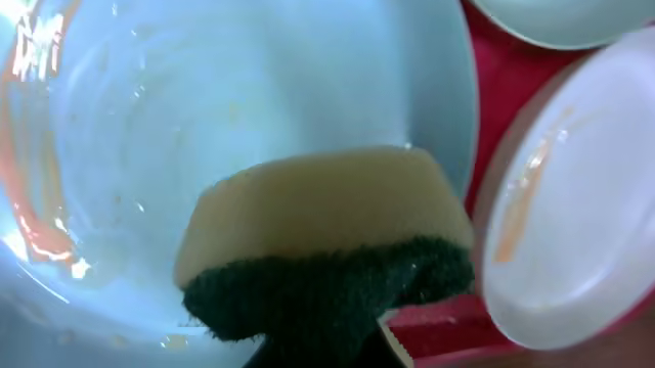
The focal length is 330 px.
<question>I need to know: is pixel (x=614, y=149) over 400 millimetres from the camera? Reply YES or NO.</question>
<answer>NO.</answer>
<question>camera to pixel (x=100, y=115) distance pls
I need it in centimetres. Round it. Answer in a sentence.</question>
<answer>The camera sees pixel (x=100, y=115) at a depth of 11 centimetres.</answer>
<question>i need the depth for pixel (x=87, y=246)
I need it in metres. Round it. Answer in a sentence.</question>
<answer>From where the picture was taken, pixel (x=87, y=246) is about 0.12 metres away.</answer>
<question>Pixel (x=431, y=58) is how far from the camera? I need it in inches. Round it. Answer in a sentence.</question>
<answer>Pixel (x=431, y=58) is at a depth of 6 inches.</answer>
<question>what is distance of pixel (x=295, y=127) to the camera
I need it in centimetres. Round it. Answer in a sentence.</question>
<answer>The camera is separated from pixel (x=295, y=127) by 13 centimetres.</answer>
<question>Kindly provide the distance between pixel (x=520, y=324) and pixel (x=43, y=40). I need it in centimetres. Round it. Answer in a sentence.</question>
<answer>Pixel (x=520, y=324) and pixel (x=43, y=40) are 29 centimetres apart.</answer>
